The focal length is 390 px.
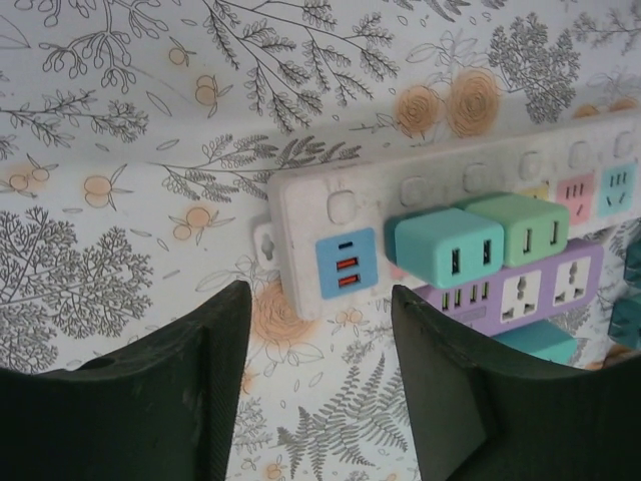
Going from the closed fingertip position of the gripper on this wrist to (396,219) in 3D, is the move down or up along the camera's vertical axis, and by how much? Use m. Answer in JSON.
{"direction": "up", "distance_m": 0.030}

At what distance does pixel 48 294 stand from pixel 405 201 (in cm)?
18.4

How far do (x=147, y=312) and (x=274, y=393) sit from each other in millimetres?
98

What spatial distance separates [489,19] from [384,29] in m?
0.072

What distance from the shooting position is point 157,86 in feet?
0.589

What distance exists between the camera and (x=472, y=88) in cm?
24.1

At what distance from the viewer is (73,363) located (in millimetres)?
201

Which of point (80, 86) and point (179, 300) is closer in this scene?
point (80, 86)

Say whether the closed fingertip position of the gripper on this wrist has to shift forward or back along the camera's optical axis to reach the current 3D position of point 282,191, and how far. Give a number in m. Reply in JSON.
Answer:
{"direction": "forward", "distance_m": 0.036}

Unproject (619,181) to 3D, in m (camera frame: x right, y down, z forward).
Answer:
(0.211, -0.041, 0.270)

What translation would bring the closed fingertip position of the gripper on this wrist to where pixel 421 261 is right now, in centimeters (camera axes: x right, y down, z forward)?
(4.7, -1.0, 3.4)

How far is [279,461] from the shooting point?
10.64 inches

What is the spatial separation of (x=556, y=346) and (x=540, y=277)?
0.061m

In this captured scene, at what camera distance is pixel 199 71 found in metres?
0.184

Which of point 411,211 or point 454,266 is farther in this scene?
point 411,211

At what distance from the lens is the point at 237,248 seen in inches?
8.49

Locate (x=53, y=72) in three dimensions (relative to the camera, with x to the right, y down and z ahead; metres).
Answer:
(-0.111, -0.071, 0.164)

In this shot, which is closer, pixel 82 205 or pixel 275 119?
pixel 82 205

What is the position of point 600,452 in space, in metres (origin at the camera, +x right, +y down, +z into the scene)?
(0.030, 0.022, 0.041)

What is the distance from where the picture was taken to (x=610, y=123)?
25.1 cm

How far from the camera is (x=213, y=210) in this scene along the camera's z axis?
20.5 cm

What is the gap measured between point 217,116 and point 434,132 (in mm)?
130

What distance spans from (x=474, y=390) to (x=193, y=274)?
0.566 ft

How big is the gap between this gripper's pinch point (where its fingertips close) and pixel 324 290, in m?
0.059

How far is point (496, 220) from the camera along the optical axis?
18.9 centimetres
